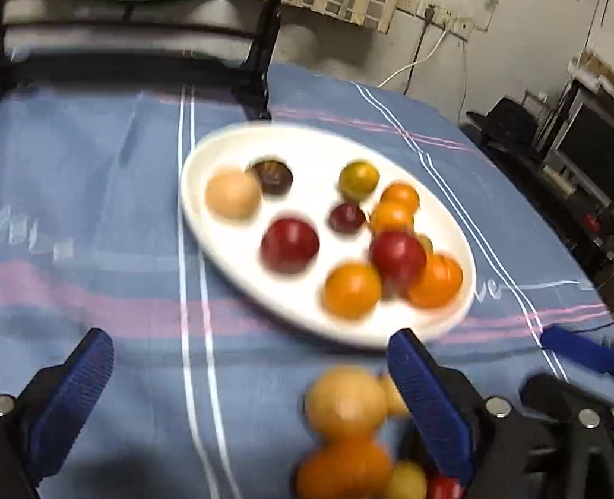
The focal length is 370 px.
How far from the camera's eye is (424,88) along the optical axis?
1.193 meters

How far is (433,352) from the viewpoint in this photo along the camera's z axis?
0.827ft

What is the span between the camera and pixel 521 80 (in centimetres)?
123.3

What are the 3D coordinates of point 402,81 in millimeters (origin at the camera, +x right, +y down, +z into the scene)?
(351, -570, 1144)

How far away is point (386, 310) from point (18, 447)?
24.0cm

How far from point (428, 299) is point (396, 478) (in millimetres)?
132

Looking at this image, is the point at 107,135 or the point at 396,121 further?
the point at 396,121

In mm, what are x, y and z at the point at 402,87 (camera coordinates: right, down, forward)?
(352, -553, 1159)

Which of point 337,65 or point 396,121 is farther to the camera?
point 337,65

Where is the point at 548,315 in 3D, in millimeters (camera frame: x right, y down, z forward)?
(260, 72, 321)

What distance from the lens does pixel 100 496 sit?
0.117 metres

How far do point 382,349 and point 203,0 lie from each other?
1.020 metres

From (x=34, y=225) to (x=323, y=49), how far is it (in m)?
1.055

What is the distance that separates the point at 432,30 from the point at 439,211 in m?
1.048

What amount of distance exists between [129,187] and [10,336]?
0.512 feet

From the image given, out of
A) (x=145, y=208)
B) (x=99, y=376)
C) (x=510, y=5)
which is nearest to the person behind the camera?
(x=99, y=376)

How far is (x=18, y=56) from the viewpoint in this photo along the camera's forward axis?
291 mm

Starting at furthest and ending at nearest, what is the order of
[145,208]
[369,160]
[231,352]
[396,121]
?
[396,121]
[369,160]
[145,208]
[231,352]

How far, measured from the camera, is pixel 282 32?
3.139 ft

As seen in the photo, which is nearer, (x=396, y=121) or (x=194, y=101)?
(x=194, y=101)

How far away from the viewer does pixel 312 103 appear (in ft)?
1.651

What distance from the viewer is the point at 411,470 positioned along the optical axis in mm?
165

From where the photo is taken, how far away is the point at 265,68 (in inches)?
16.06
